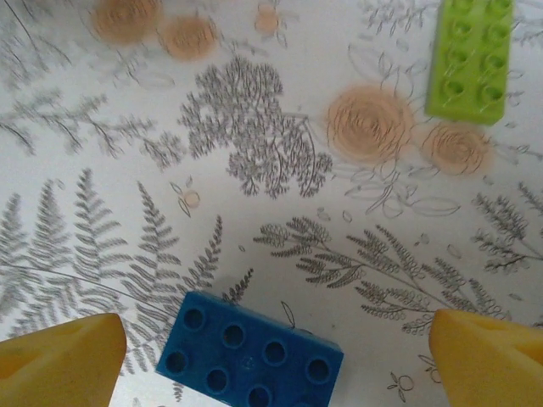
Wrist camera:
How far to the left or right of where the gripper is pointing is the lime green lego at pixel (470, 64)? Round it.
=> right: 4 inches
left or right of the jaws: the small blue brick at pixel (229, 352)
=> left
Along the hand's up/down axis, how far is the small blue brick at pixel (229, 352) from the gripper's pointing line? Round it.
=> down: 1 inch
